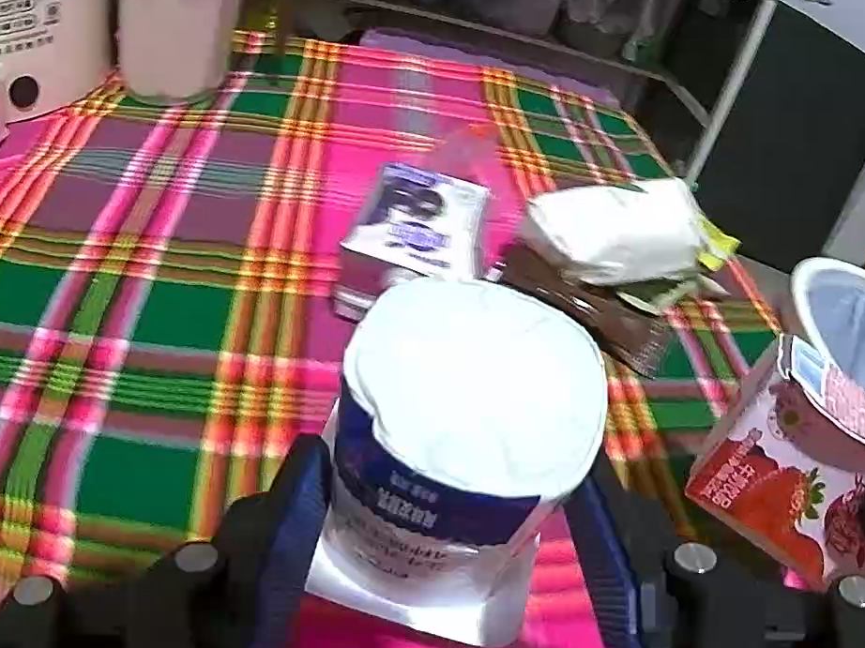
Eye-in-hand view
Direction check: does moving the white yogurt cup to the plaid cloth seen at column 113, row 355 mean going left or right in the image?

left

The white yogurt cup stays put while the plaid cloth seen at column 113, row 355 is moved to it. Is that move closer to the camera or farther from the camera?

closer

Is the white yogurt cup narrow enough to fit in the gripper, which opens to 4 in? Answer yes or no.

yes

